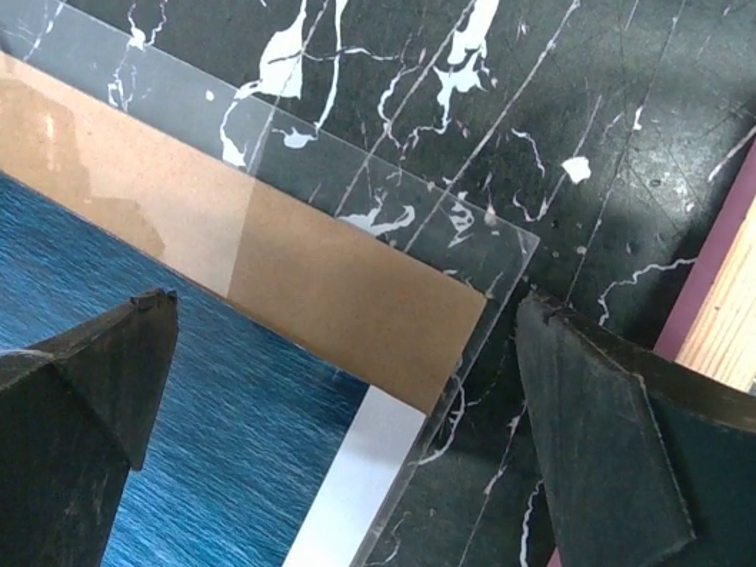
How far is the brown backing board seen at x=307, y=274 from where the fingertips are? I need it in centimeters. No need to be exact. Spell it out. two centimetres
